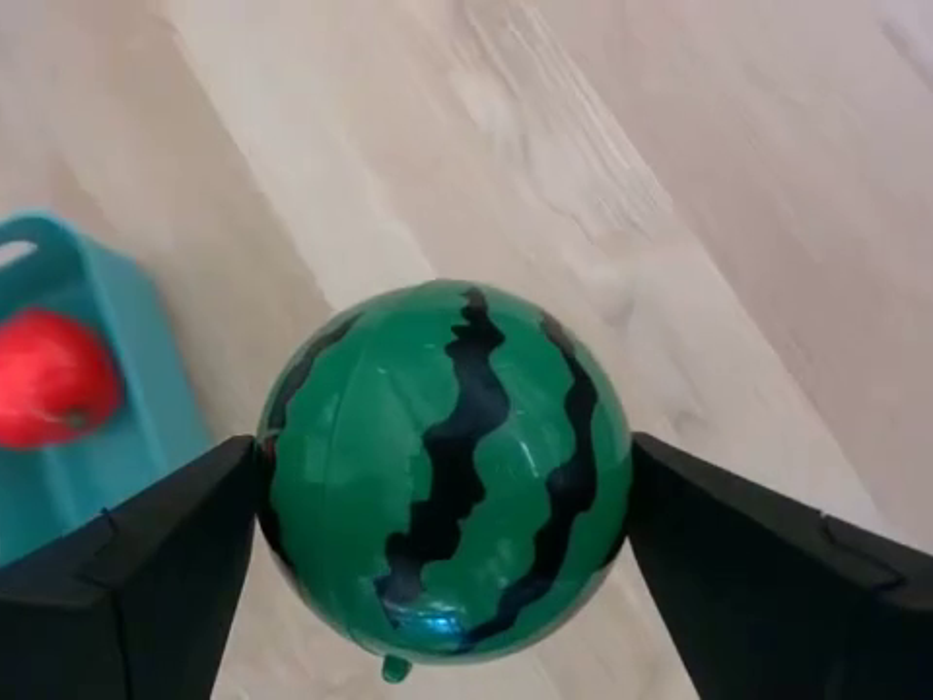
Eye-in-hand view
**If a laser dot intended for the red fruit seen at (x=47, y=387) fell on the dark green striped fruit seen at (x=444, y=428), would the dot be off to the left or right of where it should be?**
Right

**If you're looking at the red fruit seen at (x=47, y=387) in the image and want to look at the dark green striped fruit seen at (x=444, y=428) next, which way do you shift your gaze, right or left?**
Right

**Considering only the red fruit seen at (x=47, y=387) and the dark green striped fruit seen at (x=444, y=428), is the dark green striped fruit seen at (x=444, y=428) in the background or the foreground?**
The foreground

